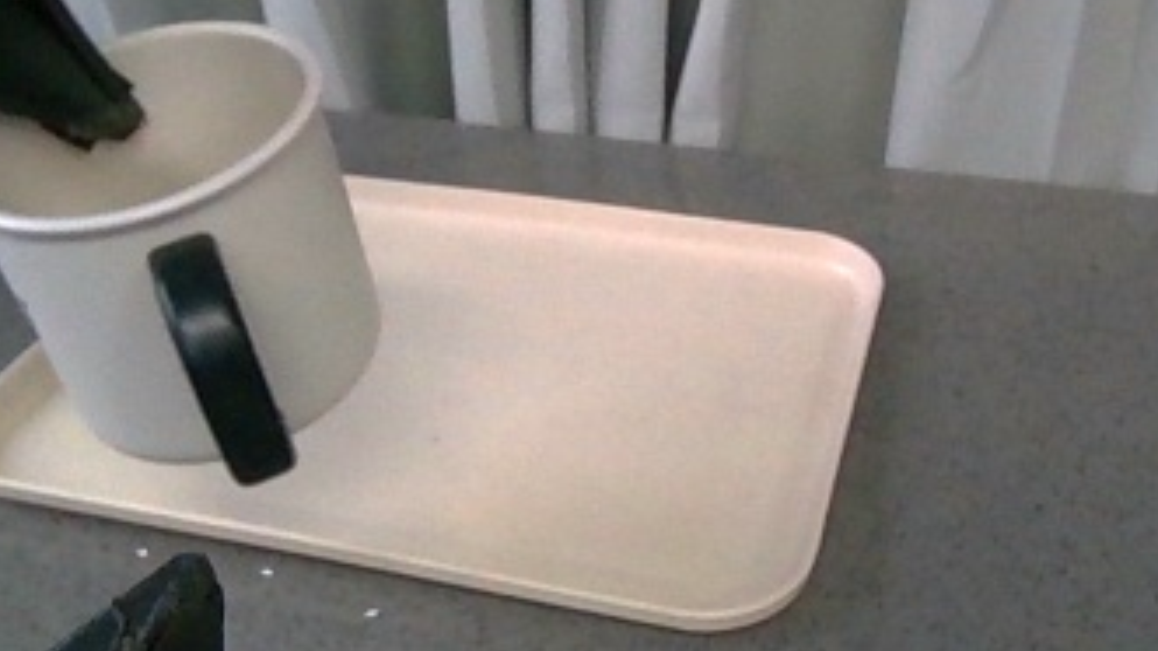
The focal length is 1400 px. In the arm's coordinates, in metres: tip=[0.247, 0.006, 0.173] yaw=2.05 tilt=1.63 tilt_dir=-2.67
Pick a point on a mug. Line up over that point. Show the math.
Mug: pixel (183, 264)
Spot straight below the gripper: below the picture
Error right in the picture ~ -0.135 m
Error up in the picture ~ 0.232 m
Picture right, in the arm's axes = (cos(yaw), sin(yaw)) = (cos(2.05), sin(2.05)) = (-0.461, 0.887)
Picture up, in the arm's axes = (-sin(yaw), cos(yaw)) = (-0.887, -0.461)
Move = error right * picture right + error up * picture up = -0.135 * (-0.461, 0.887) + 0.232 * (-0.887, -0.461) = (-0.144, -0.227) m
Target = tip + move = (0.247, 0.006) + (-0.144, -0.227) = (0.103, -0.221) m
Distance to move = sqrt((-0.144)**2 + (-0.227)**2) = 0.269 m
Already lined up (within 0.02 m)? 0.269 >= 0.02, so no
